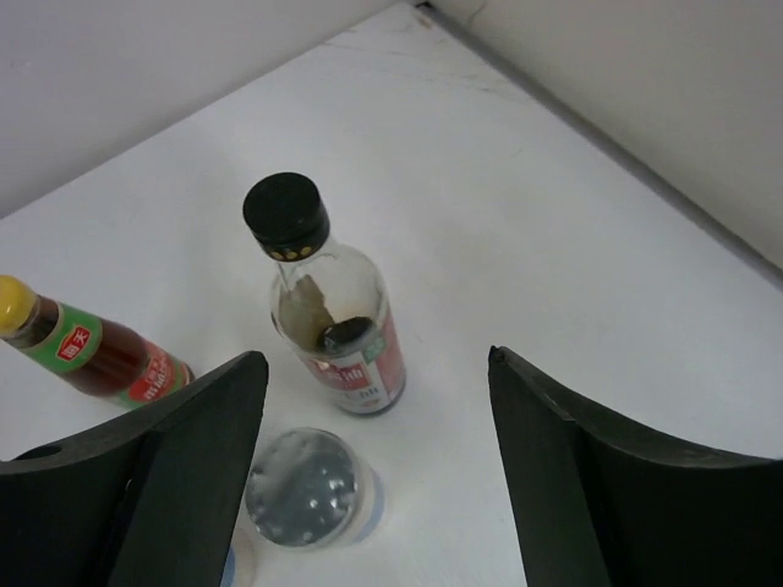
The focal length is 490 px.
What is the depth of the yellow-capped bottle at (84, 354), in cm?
31.3
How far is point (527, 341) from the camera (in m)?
0.413
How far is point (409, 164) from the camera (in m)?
0.508
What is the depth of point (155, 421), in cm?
9.0
